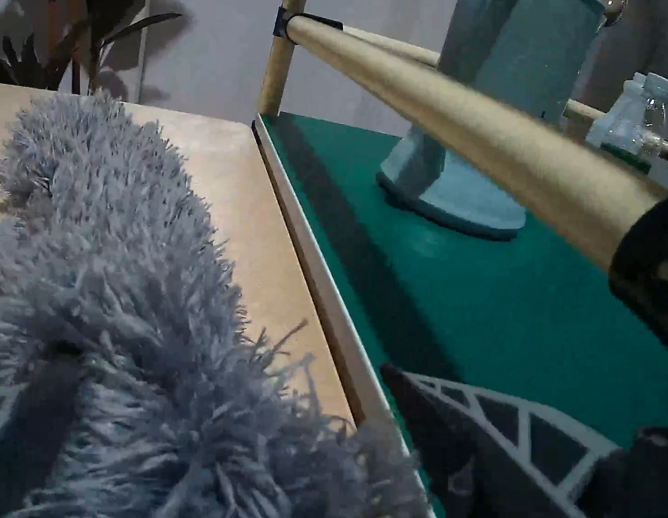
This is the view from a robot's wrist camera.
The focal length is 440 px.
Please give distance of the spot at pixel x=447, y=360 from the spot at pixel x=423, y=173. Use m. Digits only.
0.199

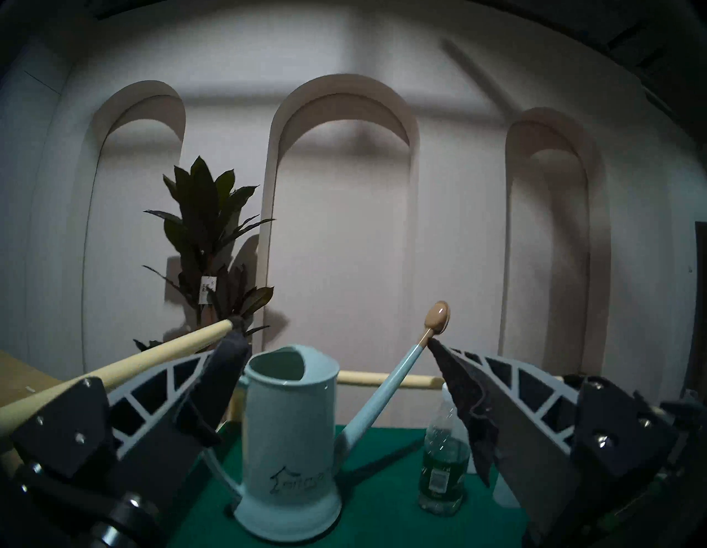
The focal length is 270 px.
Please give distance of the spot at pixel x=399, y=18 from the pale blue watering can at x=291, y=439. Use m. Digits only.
2.102

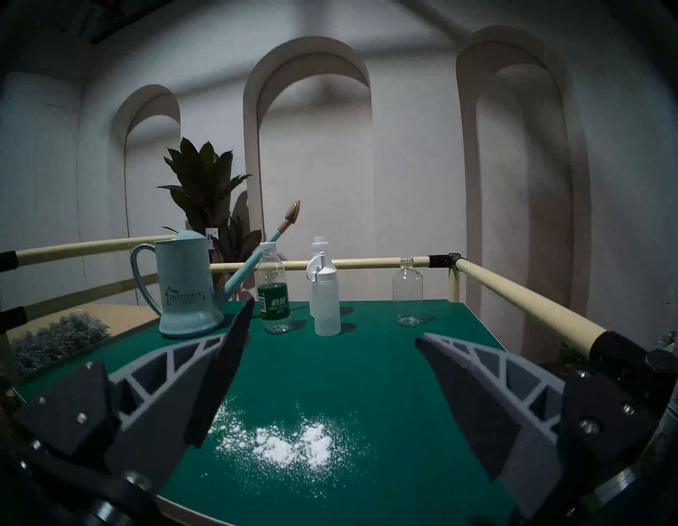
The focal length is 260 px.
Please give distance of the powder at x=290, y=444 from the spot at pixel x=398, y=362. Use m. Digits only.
0.205

